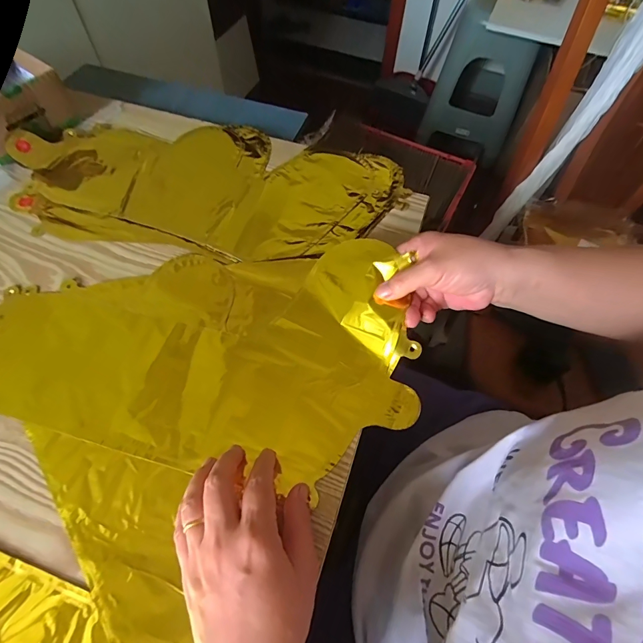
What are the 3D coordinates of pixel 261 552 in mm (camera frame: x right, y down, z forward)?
(-36, 138, 225)

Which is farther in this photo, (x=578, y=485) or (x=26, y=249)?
(x=26, y=249)

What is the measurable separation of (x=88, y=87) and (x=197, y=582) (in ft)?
2.302

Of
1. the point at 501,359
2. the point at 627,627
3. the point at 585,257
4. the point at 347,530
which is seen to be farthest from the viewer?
the point at 501,359

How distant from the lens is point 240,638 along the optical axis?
0.674 ft

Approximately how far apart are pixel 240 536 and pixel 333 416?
122 mm

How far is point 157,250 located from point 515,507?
0.409m

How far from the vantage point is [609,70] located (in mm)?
713

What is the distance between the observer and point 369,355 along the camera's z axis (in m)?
0.348

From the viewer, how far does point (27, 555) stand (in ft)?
0.901

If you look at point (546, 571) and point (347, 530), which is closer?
point (546, 571)

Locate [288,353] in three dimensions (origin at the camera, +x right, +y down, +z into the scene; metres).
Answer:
(-0.031, 0.031, 0.355)

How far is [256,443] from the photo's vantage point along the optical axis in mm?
315

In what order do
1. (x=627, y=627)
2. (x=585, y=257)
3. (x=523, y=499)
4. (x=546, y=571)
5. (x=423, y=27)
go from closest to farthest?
(x=627, y=627) → (x=546, y=571) → (x=523, y=499) → (x=585, y=257) → (x=423, y=27)

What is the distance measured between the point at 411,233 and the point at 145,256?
0.303 metres

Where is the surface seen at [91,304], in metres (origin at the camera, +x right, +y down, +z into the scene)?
(-0.234, -0.017, 0.381)

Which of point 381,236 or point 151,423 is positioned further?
point 381,236

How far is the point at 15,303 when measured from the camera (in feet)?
1.252

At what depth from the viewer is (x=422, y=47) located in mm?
1891

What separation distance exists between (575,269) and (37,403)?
47.1cm

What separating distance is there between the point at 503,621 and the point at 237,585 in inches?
5.78

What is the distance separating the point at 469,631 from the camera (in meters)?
0.216

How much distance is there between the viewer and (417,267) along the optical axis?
322mm
